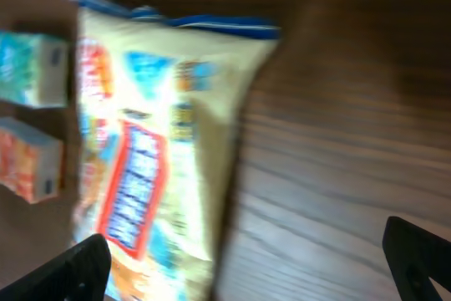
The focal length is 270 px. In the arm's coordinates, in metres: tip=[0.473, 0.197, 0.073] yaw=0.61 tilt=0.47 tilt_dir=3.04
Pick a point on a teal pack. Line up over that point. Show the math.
Teal pack: pixel (22, 58)
Going straight down, the gripper lands at: (283, 190)
Gap right in the picture ≈ -0.184 m
Gap up in the picture ≈ 0.087 m
Picture right, in the arm's axes = (cos(yaw), sin(yaw)) = (cos(0.61), sin(0.61)) = (0.820, 0.573)
Picture up, in the arm's axes = (-sin(yaw), cos(yaw)) = (-0.573, 0.820)
Move = gap right × picture right + gap up × picture up = -0.184 × (0.820, 0.573) + 0.087 × (-0.573, 0.820) = (-0.201, -0.034) m
New position = tip + move = (0.473, 0.197) + (-0.201, -0.034) = (0.272, 0.163) m
Distance to move = √((-0.201)² + (-0.034)²) = 0.204 m
Already lined up (within 0.02 m)? 0.204 ≥ 0.02, so no
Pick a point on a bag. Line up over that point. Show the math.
Bag: pixel (167, 70)
Going straight down, the gripper lands at: (283, 190)
Gap right in the picture ≈ -0.049 m
Gap up in the picture ≈ 0.068 m
Picture right, in the arm's axes = (cos(yaw), sin(yaw)) = (cos(0.61), sin(0.61)) = (0.820, 0.573)
Picture up, in the arm's axes = (-sin(yaw), cos(yaw)) = (-0.573, 0.820)
Move = gap right × picture right + gap up × picture up = -0.049 × (0.820, 0.573) + 0.068 × (-0.573, 0.820) = (-0.079, 0.028) m
New position = tip + move = (0.473, 0.197) + (-0.079, 0.028) = (0.394, 0.225) m
Distance to move = √((-0.079)² + 0.028²) = 0.084 m
Already lined up (within 0.02 m)? 0.084 ≥ 0.02, so no
